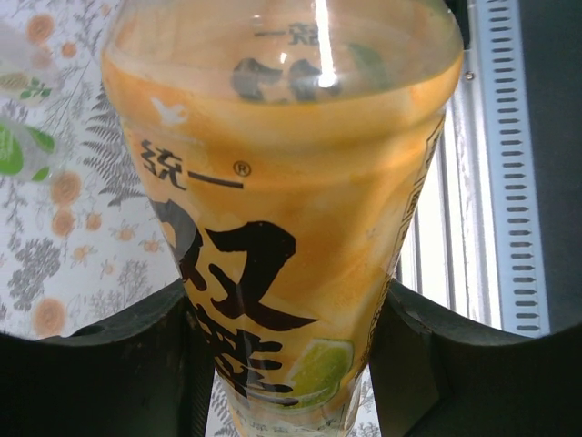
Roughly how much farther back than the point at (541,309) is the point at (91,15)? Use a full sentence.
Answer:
Depth-wise, the point at (91,15) exceeds the point at (541,309) by 0.115 meters.
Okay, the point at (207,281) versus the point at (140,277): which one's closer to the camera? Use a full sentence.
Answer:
Comparing the point at (207,281) with the point at (140,277), the nearer to the camera is the point at (207,281).
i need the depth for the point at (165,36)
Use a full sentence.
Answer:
The scene depth at the point at (165,36) is 0.053 meters.
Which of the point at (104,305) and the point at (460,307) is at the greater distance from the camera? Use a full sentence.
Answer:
Of the point at (104,305) and the point at (460,307), the camera is farther from the point at (104,305).
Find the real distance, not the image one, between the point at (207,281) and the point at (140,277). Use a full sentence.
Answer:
Taking depth into account, the point at (207,281) and the point at (140,277) are 0.348 meters apart.
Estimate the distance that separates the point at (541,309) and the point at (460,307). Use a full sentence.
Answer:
A straight line from the point at (541,309) to the point at (460,307) would be 0.071 meters long.
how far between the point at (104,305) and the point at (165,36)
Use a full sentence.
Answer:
Measured in 3D, the distance from the point at (104,305) to the point at (165,36) is 0.400 meters.
